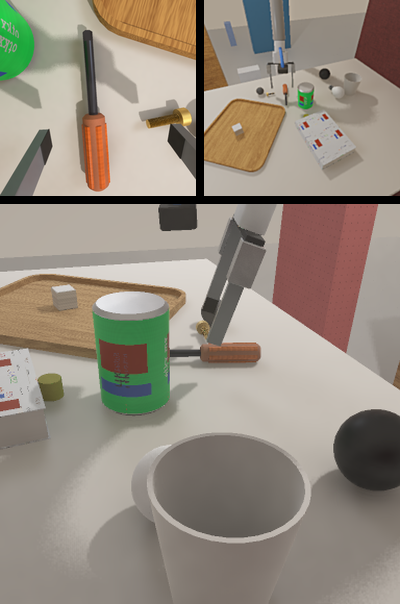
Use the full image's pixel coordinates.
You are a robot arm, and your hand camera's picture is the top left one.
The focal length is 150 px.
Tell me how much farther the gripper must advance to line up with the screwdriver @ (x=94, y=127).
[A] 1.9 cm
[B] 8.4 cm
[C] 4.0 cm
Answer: [A]
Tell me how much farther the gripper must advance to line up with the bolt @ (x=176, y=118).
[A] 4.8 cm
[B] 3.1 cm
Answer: [B]
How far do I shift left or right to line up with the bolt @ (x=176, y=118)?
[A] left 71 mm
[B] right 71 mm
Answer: [B]
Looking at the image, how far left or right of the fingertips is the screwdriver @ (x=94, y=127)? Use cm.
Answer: Left 1.3 cm.
